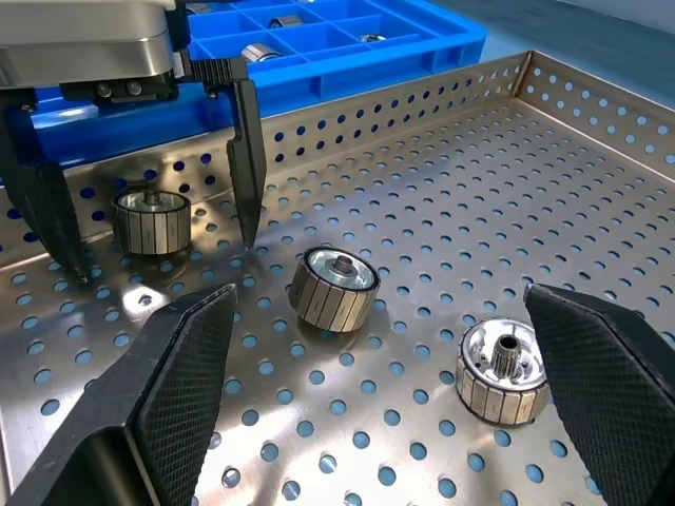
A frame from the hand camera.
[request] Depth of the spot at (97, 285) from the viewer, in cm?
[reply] 19.8 centimeters
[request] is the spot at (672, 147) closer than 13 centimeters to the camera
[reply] no
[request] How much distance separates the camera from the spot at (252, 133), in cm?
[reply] 18.8 centimeters
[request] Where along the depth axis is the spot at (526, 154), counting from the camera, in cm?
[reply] 30.8 centimeters
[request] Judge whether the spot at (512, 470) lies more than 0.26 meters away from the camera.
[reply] no
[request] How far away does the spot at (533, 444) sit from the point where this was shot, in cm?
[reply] 16.1 centimeters
